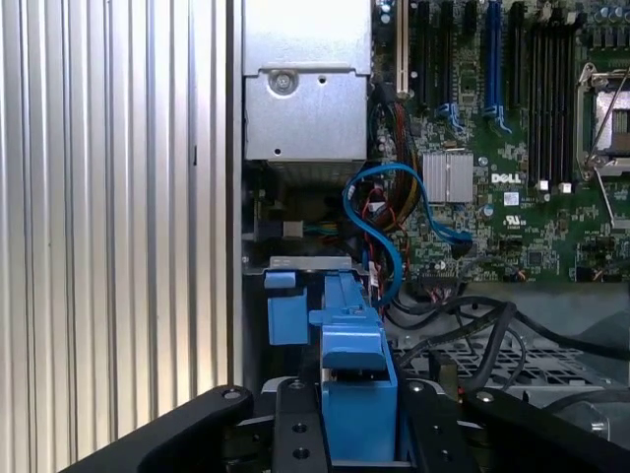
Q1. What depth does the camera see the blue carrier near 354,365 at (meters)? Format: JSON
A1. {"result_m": 0.110}

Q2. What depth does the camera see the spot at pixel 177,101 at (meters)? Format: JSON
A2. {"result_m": 0.361}

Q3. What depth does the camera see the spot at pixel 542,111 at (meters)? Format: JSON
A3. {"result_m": 0.337}

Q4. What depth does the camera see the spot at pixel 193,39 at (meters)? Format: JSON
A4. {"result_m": 0.362}

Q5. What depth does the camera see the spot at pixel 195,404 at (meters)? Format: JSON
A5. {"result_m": 0.099}

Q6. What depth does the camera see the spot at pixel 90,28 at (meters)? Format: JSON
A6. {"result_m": 0.358}

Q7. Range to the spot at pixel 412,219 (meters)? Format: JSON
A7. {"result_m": 0.345}

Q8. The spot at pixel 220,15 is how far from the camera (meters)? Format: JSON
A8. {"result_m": 0.362}

